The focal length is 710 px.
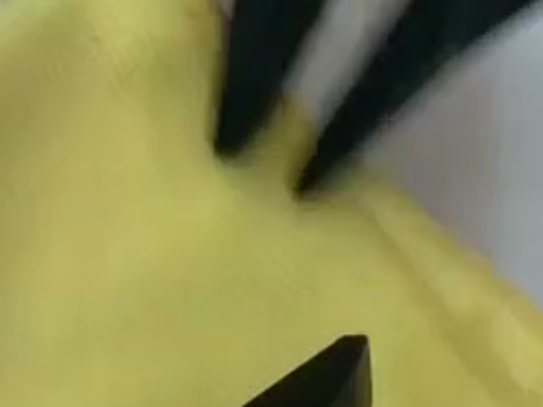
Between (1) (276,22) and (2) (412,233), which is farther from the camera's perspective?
(2) (412,233)

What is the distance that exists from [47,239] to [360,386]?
80mm

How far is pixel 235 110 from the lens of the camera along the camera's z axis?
151mm

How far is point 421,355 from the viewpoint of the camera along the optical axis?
0.522 ft

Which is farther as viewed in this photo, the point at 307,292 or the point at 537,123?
the point at 537,123

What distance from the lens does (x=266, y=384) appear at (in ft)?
0.482

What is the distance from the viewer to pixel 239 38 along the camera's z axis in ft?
0.467

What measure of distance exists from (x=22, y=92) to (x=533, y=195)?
12.7 centimetres

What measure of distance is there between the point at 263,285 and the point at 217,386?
24 millimetres

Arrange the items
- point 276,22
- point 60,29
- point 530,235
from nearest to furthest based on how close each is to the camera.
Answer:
1. point 276,22
2. point 60,29
3. point 530,235

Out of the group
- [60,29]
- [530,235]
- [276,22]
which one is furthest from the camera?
[530,235]

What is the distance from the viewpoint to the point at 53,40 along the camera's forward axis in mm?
162

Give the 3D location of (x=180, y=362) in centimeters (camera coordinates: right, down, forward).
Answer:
(-1.7, 3.1, 14.4)

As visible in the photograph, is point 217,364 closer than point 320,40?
Yes

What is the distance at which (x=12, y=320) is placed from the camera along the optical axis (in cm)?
13.9

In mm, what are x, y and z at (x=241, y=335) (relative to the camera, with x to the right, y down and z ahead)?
(-5, 27, 150)

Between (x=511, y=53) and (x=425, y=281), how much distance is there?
8.6cm

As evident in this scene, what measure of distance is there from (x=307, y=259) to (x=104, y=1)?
7.2cm

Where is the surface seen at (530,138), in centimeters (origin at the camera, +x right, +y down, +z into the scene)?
(7.5, -1.9, 19.8)

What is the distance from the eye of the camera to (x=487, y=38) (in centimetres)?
12.2

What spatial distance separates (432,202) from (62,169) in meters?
0.085

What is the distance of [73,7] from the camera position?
16.6cm

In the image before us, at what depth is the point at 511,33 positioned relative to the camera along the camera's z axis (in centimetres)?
21.3
